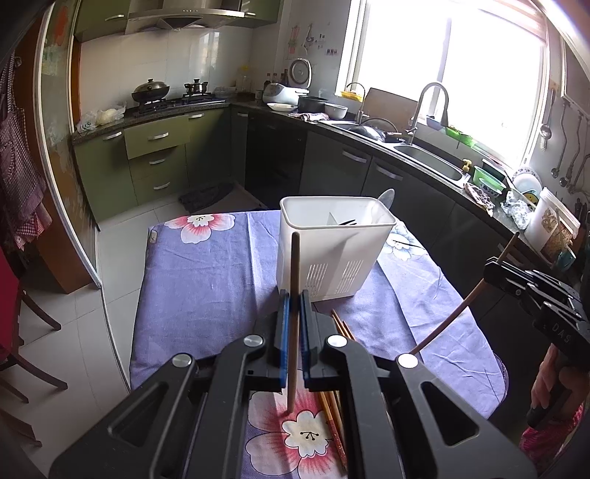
Question: What depth does the camera see the worktop at pixel (207, 280) at? Roughly is fine.
Answer: About 36cm from the camera.

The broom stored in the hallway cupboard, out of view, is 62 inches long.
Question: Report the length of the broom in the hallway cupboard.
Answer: 62 inches

Question: how far behind the spot at pixel (363, 372), depth-wise, is the spot at pixel (311, 427)? Roughly is fine.
Answer: The spot at pixel (311, 427) is farther by 14cm.

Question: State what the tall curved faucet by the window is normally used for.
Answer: It is normally used for running water into the sink.

Question: Work out which of the white plastic utensil caddy at pixel (334, 254) and the spot at pixel (466, 160) is closer to the camera.
Answer: Closer: the white plastic utensil caddy at pixel (334, 254)

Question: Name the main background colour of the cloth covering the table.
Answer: Bluish purple

Question: How far does the camera sit from the spot at pixel (159, 292)? Roughly is fine.
Answer: Approximately 32cm.

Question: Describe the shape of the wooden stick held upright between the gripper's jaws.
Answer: It is long, thin and straight.

